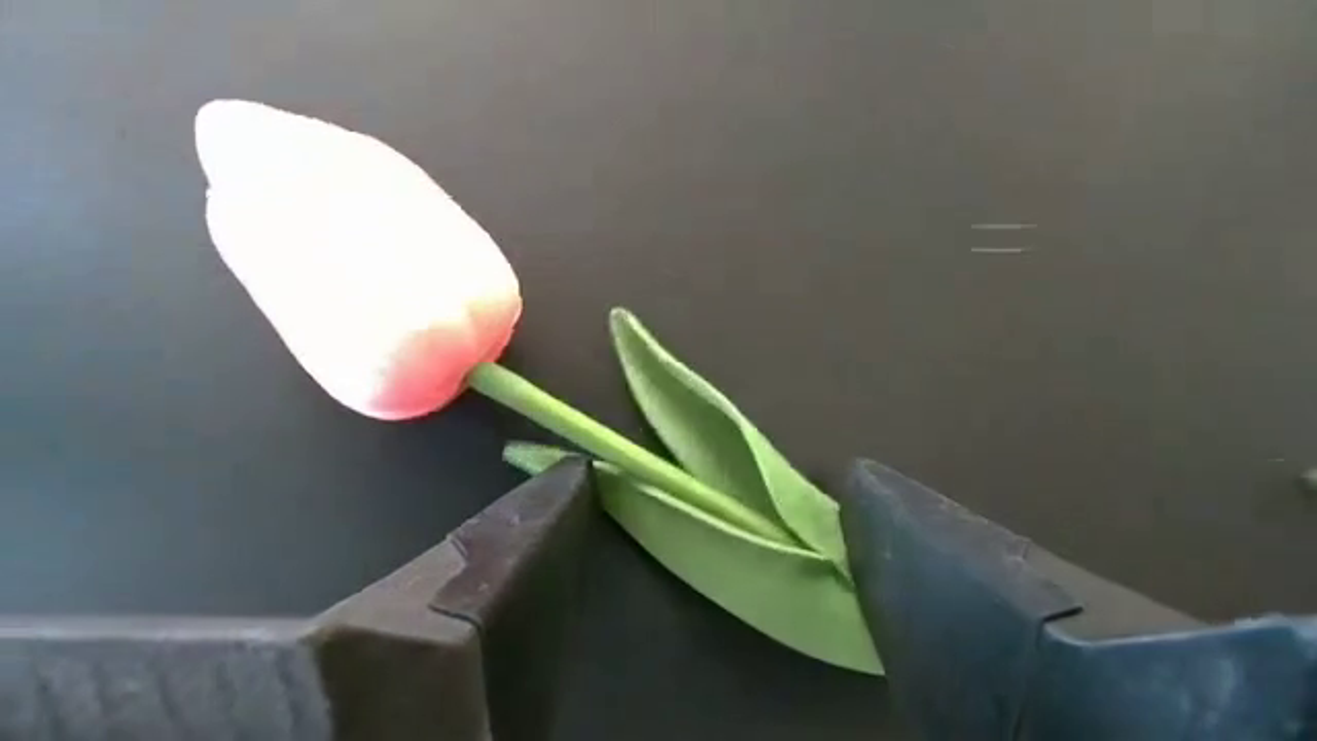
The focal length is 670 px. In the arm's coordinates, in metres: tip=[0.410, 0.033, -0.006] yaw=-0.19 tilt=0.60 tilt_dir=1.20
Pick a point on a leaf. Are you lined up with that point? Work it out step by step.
Leaf: pixel (721, 464)
Where the gripper would land if lowered straight down: (724, 493)
Gap right in the picture ≈ -0.003 m
Gap up in the picture ≈ 0.005 m
Picture right, in the arm's axes = (cos(yaw), sin(yaw)) = (cos(-0.19), sin(-0.19)) = (0.982, -0.189)
Picture up, in the arm's axes = (-sin(yaw), cos(yaw)) = (0.189, 0.982)
Move = gap right × picture right + gap up × picture up = -0.003 × (0.982, -0.189) + 0.005 × (0.189, 0.982) = (-0.002, 0.005) m
New position = tip + move = (0.410, 0.033) + (-0.002, 0.005) = (0.408, 0.038) m
Distance to move = √((-0.002)² + 0.005²) = 0.005 m
Lined up (within 0.02 m)? 0.005 < 0.02, so yes
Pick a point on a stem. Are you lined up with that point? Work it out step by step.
Stem: pixel (641, 466)
Where the gripper would land if lowered straight down: (724, 493)
Gap right in the picture ≈ -0.015 m
Gap up in the picture ≈ 0.003 m
Picture right, in the arm's axes = (cos(yaw), sin(yaw)) = (cos(-0.19), sin(-0.19)) = (0.982, -0.189)
Picture up, in the arm's axes = (-sin(yaw), cos(yaw)) = (0.189, 0.982)
Move = gap right × picture right + gap up × picture up = -0.015 × (0.982, -0.189) + 0.003 × (0.189, 0.982) = (-0.014, 0.006) m
New position = tip + move = (0.410, 0.033) + (-0.014, 0.006) = (0.396, 0.039) m
Distance to move = √((-0.014)² + 0.006²) = 0.015 m
Lined up (within 0.02 m)? 0.015 < 0.02, so yes
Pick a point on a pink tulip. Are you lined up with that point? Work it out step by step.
Pink tulip: pixel (361, 256)
Where the gripper would land if lowered straight down: (724, 493)
Gap right in the picture ≈ -0.052 m
Gap up in the picture ≈ 0.028 m
Picture right, in the arm's axes = (cos(yaw), sin(yaw)) = (cos(-0.19), sin(-0.19)) = (0.982, -0.189)
Picture up, in the arm's axes = (-sin(yaw), cos(yaw)) = (0.189, 0.982)
Move = gap right × picture right + gap up × picture up = -0.052 × (0.982, -0.189) + 0.028 × (0.189, 0.982) = (-0.046, 0.037) m
New position = tip + move = (0.410, 0.033) + (-0.046, 0.037) = (0.364, 0.070) m
Distance to move = √((-0.046)² + 0.037²) = 0.059 m
Lined up (within 0.02 m)? 0.059 ≥ 0.02, so no
